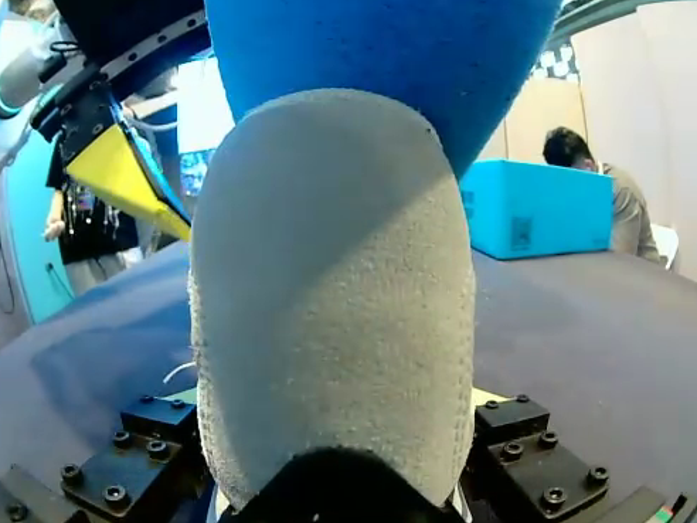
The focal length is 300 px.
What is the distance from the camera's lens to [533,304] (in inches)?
9.67

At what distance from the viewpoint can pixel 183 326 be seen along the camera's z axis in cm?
24.0

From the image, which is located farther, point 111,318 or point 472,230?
point 472,230

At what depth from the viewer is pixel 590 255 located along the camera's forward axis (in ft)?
1.250

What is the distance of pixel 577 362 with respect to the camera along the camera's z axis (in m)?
0.150

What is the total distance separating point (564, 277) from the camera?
12.00 inches

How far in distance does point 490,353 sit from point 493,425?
0.420 feet

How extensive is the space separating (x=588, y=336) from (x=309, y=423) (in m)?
0.236

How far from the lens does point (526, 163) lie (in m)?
0.352

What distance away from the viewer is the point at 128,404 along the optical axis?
0.131m

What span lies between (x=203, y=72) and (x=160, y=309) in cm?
189.0

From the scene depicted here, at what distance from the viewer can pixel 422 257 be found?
61mm

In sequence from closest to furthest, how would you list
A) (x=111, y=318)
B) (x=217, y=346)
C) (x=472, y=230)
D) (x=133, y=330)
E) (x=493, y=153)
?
(x=217, y=346), (x=133, y=330), (x=111, y=318), (x=472, y=230), (x=493, y=153)

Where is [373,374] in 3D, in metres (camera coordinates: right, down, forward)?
(0.005, 0.022, 0.055)

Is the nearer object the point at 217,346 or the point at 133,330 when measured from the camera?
the point at 217,346

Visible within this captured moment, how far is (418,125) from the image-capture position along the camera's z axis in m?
0.066

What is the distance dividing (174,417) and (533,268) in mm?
408

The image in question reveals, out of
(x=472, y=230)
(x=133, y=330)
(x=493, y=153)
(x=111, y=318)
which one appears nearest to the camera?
(x=133, y=330)

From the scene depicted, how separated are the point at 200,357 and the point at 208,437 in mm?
21

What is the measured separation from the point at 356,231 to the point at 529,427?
0.076m

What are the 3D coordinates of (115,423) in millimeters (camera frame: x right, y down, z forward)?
(-133, 92, 113)

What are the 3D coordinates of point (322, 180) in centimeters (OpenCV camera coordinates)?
(-0.5, -1.7, 6.0)

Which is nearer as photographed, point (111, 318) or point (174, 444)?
point (174, 444)
